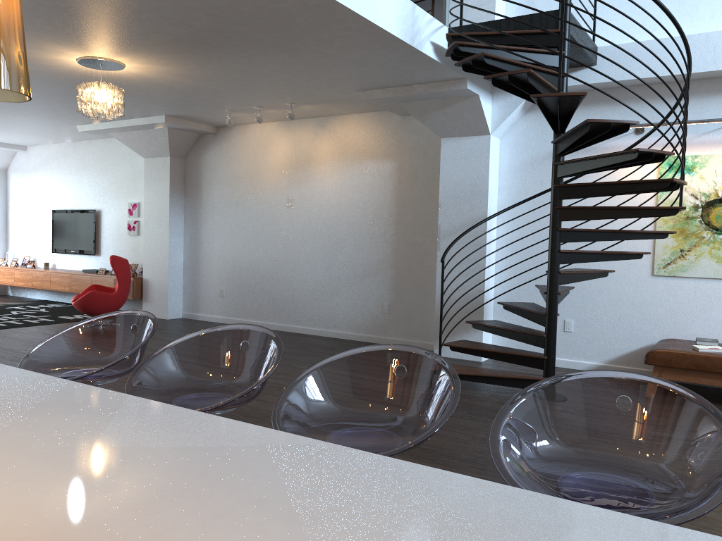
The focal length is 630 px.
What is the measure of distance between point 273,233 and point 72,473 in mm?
7861

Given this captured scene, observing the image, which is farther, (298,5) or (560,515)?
(298,5)

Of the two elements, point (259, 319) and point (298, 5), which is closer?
point (298, 5)

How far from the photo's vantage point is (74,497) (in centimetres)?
112

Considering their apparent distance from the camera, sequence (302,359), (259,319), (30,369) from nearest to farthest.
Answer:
(30,369) → (302,359) → (259,319)

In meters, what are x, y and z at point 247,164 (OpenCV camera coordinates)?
(-1.67, -1.57, 9.24)

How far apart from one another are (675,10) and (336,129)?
4139 mm

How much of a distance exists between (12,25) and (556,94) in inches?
154

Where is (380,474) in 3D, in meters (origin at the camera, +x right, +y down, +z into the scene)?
(0.04, 0.42, 1.27)

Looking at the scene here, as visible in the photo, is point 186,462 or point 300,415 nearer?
point 186,462

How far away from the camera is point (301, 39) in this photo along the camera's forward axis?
5.19 meters

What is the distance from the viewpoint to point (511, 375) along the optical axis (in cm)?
549

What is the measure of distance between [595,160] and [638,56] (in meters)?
1.92

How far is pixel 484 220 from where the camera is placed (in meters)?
6.26

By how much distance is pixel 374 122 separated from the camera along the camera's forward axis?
8063 mm

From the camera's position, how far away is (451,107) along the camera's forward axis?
6.85 meters

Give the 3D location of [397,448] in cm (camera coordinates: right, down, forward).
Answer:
(9, 43, 151)

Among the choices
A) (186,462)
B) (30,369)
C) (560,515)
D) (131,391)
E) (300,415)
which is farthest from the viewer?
(30,369)

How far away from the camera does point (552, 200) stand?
539 cm

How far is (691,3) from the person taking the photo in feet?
20.1

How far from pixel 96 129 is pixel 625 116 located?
7479 mm

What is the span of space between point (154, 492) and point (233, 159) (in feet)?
28.3

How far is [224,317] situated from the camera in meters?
9.57
